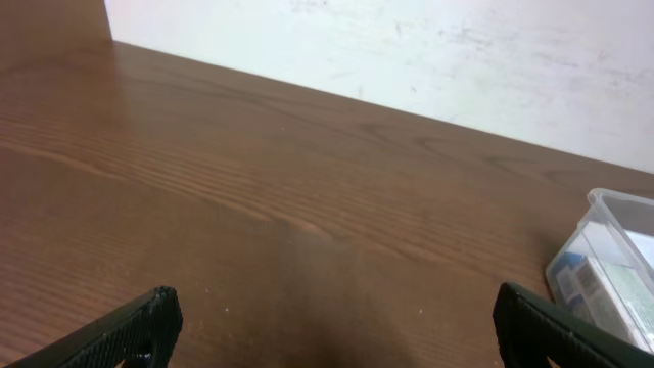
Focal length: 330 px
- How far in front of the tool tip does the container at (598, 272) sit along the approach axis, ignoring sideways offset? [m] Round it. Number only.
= 0.14
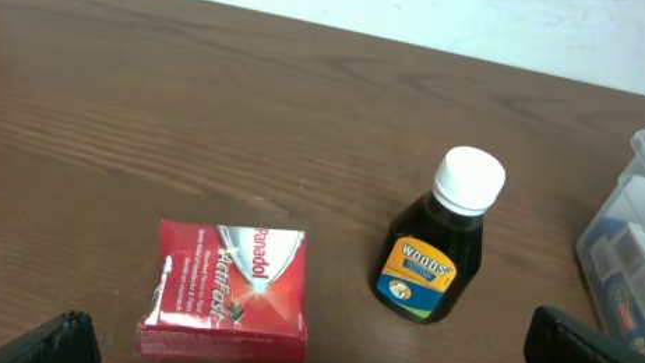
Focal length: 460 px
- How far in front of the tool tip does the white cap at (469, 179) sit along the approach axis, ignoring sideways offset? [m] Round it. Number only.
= 0.12
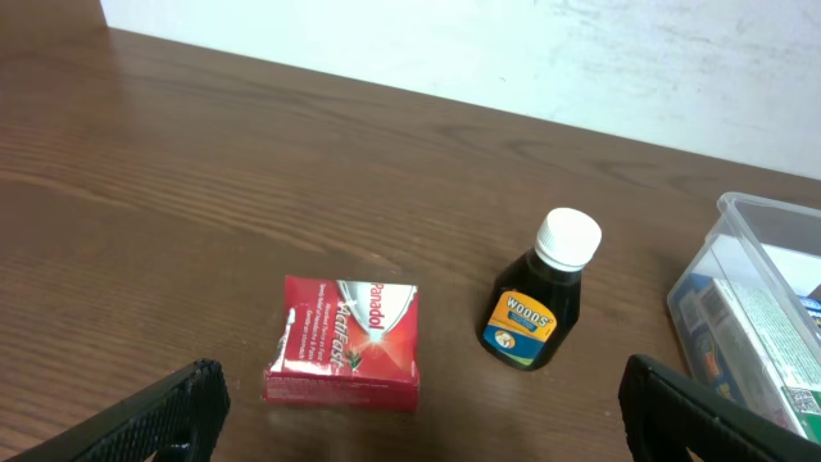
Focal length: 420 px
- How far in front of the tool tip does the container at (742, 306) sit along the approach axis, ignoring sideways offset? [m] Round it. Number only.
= 0.15
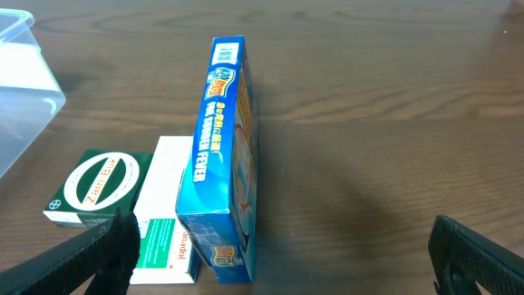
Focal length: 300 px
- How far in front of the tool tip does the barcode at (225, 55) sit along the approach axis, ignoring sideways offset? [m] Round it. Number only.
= 0.16
